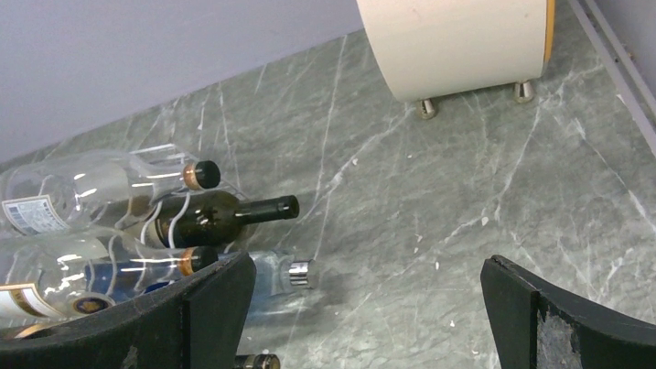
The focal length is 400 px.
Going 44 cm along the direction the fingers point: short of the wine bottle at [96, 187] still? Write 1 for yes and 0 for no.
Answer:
0
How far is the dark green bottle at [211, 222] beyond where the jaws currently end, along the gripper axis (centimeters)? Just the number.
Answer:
22.9
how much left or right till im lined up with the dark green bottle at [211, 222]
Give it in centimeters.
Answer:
20.8 left
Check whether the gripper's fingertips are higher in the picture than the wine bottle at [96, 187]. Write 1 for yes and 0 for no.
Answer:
0
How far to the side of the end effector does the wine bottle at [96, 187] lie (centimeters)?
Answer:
30.1 left
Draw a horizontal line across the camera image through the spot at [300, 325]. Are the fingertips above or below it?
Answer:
above
